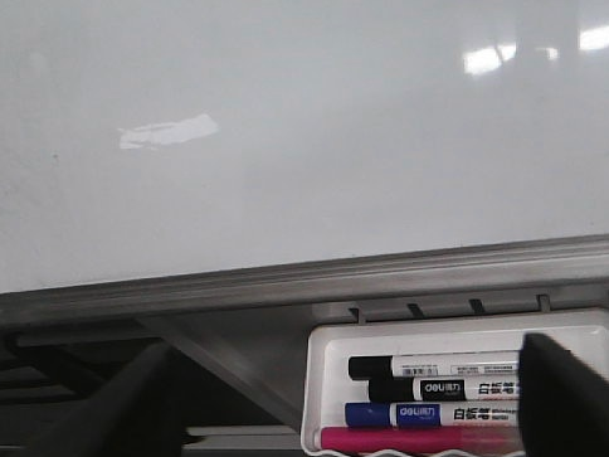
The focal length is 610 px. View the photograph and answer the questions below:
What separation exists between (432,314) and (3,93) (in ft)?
0.91

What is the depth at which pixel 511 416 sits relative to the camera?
0.37 metres

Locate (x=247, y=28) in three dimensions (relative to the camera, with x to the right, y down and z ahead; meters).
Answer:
(-0.024, -0.084, 0.260)

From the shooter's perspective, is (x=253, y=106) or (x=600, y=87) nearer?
(x=600, y=87)

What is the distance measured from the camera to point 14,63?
1.007ft

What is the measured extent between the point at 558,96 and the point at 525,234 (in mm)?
56

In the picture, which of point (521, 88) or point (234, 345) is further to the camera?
point (234, 345)

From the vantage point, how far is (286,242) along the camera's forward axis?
0.29 metres

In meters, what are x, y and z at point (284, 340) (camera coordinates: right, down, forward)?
(-0.015, 0.085, 0.475)

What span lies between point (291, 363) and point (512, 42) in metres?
0.35

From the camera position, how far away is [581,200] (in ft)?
0.77

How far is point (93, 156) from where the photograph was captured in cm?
30.9

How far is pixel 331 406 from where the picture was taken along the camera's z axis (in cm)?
42.4

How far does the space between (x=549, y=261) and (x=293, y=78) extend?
12.9 centimetres

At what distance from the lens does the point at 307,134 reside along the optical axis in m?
0.27

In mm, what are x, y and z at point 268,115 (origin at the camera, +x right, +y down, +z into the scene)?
(-16, -49, 269)

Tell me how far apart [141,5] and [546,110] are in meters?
0.18

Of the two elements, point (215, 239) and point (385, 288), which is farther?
point (215, 239)

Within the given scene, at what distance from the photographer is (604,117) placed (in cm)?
22.2

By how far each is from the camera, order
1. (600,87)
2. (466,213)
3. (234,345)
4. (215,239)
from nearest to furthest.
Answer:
(600,87), (466,213), (215,239), (234,345)

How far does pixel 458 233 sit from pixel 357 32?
92mm

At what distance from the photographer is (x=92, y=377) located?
60.5 cm

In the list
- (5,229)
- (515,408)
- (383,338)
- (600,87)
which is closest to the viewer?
(600,87)
